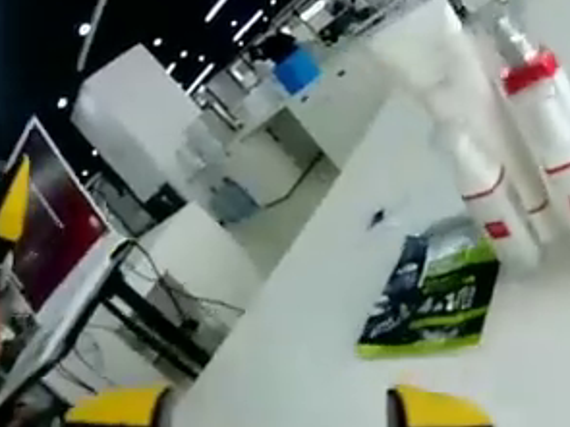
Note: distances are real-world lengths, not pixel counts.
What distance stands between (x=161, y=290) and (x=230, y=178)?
8.071 ft

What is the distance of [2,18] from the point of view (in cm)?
235.0

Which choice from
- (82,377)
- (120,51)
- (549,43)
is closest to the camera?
(549,43)

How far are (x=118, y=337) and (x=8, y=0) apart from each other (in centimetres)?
262.9

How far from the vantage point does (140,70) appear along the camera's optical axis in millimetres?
4474

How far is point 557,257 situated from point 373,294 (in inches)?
7.00

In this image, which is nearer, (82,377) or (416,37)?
(416,37)

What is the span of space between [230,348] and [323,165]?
3579 mm

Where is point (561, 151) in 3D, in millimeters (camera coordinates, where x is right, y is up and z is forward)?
(148, 33, 179)

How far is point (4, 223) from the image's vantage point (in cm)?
17.5

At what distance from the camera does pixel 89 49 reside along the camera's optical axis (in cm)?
391.3

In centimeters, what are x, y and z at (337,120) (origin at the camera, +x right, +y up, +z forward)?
(39.4, 69.5, 297.4)

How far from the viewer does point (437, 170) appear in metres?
0.465

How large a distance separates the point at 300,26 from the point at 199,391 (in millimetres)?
5221

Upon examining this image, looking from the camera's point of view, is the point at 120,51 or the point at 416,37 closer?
the point at 416,37

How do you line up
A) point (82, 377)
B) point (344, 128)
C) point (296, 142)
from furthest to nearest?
point (296, 142) > point (344, 128) > point (82, 377)

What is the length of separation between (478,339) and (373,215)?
279 mm

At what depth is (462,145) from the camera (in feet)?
0.725

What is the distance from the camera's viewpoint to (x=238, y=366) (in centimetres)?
43.9

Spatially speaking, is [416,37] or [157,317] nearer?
[416,37]

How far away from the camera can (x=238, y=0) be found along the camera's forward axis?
4926 mm

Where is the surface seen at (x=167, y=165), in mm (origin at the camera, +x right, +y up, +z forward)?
(-1307, 539, 4361)

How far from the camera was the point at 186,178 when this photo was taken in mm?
4428
